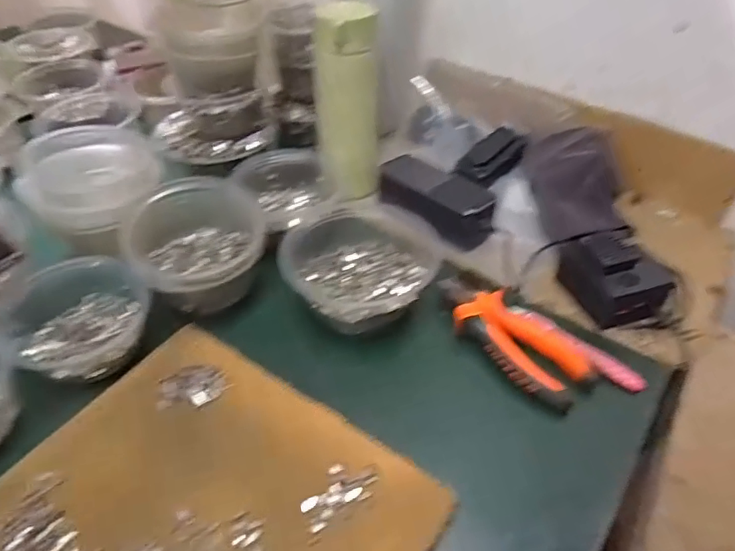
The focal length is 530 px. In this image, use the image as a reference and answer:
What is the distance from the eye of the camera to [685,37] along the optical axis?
0.54 metres

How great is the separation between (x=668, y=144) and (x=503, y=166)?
17.7 cm

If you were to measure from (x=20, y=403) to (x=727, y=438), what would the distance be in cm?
55.6

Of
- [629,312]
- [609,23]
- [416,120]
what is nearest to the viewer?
[629,312]

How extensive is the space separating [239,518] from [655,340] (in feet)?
1.19

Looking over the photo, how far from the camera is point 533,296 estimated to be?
51.6 cm

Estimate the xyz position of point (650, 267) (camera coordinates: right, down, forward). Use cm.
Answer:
(25.6, -0.7, 48.2)

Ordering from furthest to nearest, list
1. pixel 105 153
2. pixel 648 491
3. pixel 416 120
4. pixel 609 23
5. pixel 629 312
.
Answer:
pixel 416 120 → pixel 609 23 → pixel 105 153 → pixel 629 312 → pixel 648 491

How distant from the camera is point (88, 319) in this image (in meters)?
0.47

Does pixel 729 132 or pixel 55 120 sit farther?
pixel 55 120

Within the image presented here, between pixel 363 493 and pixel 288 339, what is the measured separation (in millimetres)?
163

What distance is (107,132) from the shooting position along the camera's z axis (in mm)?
532

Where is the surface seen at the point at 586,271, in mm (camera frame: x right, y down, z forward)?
(195, -3, 476)

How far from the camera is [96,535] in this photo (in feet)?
1.12

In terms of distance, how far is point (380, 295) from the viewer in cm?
48.0

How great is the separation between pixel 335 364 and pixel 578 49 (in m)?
0.48

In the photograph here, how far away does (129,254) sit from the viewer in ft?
1.46

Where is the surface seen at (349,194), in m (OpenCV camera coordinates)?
(-0.020, -0.086, 0.569)

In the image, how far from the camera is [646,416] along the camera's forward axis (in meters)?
0.42

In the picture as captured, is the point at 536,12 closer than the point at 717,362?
No

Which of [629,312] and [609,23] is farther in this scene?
[609,23]

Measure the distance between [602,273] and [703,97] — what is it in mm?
250

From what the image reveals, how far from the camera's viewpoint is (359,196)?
58.0 centimetres
